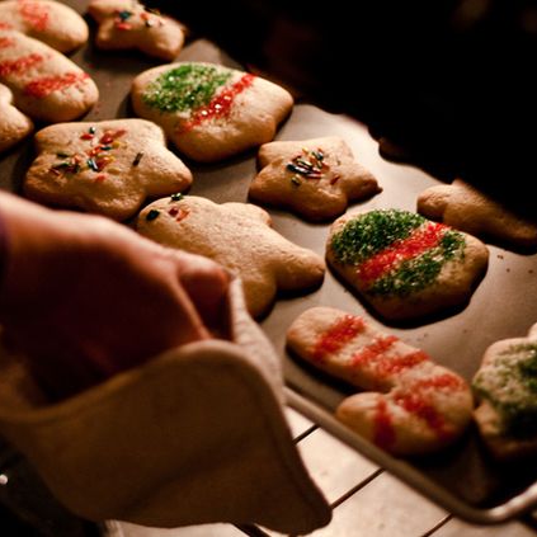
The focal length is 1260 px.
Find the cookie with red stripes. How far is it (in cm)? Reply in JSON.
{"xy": [385, 382], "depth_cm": 49.1}
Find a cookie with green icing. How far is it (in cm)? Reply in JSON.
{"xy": [405, 262], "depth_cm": 53.3}
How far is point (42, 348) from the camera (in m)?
0.39
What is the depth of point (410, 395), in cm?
48.6
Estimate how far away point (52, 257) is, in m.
0.37
